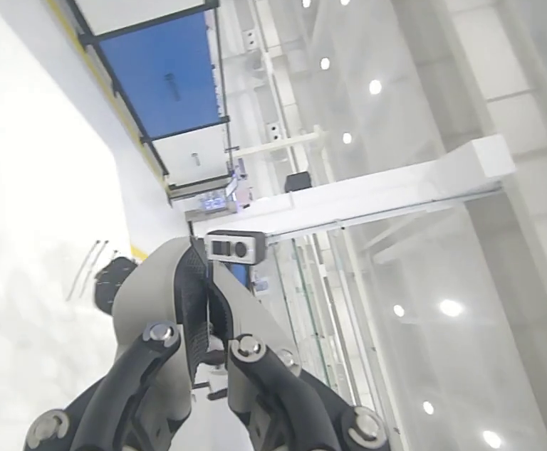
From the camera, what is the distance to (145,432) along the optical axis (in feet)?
0.237

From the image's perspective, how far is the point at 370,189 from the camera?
11.304 feet

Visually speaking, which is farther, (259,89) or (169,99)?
(259,89)

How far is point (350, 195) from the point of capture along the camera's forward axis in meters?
3.455

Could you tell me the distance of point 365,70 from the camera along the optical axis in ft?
14.696

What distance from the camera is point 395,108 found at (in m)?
4.115

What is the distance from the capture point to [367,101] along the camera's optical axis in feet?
14.804

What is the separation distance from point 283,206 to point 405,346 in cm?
259.6

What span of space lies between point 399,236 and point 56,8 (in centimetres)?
415.9

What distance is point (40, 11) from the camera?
164.0 centimetres

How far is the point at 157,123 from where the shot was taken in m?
3.152

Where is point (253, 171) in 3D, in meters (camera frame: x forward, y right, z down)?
(4.941, -0.314, -0.784)

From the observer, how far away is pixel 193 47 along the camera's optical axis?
8.349 ft

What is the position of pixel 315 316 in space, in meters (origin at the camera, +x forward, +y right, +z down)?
(5.377, 0.669, 1.472)

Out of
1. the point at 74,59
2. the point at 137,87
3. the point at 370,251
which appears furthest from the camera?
the point at 370,251

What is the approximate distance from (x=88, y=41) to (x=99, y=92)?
33.1 centimetres

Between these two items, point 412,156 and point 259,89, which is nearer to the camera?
point 412,156

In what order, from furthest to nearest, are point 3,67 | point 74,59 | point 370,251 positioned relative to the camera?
1. point 370,251
2. point 74,59
3. point 3,67

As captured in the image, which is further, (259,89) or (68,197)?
(259,89)

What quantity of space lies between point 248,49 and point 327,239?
309.7cm

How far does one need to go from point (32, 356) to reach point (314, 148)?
17.158ft

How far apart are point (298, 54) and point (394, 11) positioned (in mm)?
1791

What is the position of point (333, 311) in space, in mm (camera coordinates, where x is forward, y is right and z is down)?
(5370, 936, 1375)
